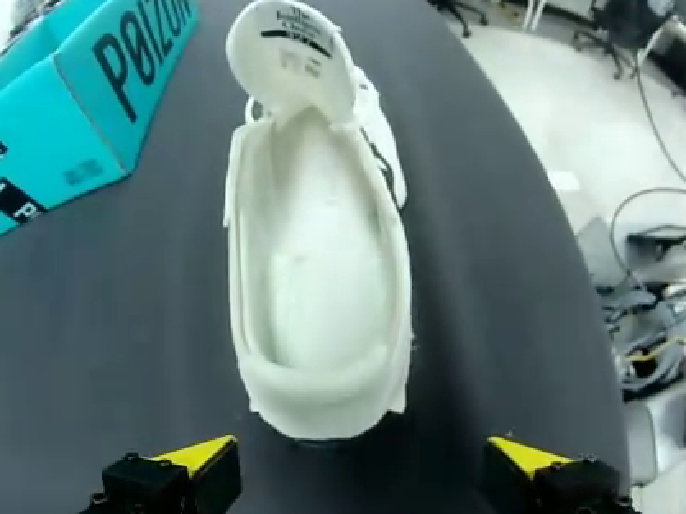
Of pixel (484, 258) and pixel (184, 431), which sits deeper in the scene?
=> That's pixel (484, 258).
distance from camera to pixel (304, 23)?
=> It's 122 mm away.
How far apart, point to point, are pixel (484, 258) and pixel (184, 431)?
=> Around 242 mm.
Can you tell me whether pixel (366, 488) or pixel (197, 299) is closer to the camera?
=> I'd say pixel (366, 488).
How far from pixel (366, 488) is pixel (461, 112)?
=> Best guess: 341 mm.
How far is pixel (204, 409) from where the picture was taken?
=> Approximately 194 mm.
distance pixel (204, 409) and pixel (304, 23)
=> Roughly 219 mm.
